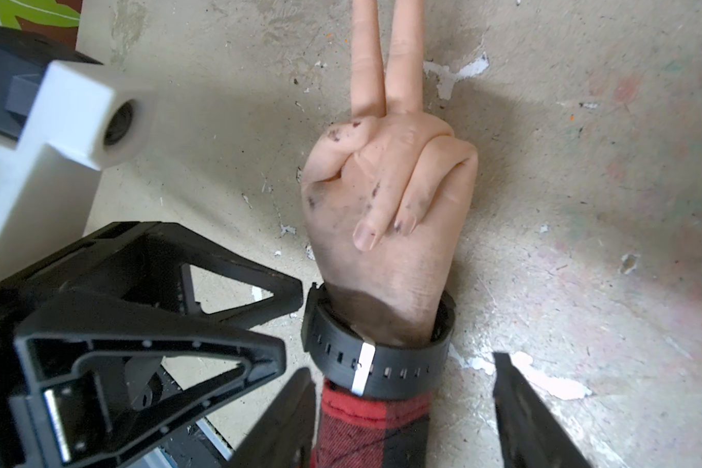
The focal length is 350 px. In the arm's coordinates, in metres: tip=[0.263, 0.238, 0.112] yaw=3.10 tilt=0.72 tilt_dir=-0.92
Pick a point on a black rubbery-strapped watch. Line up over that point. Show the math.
Black rubbery-strapped watch: at (385, 373)
Spot straight below the gripper: (500, 304)
Error right in the image ≈ -0.032 m
Error up in the image ≈ -0.018 m
Image right, in the arm's axes = (cos(yaw), sin(yaw)) = (cos(3.10), sin(3.10)) = (-0.999, 0.042)
Image up, in the arm's axes = (-sin(yaw), cos(yaw)) = (-0.042, -0.999)
Move = error right × image right + error up × image up = -0.032 × (-0.999, 0.042) + (-0.018) × (-0.042, -0.999) = (0.033, 0.017) m
New position = tip + move = (0.263, 0.238) + (0.033, 0.017) = (0.296, 0.255) m
Length of the move = √(0.033² + 0.017²) = 0.037 m
Lined up to begin with (within 0.02 m)? 0.037 ≥ 0.02, so no
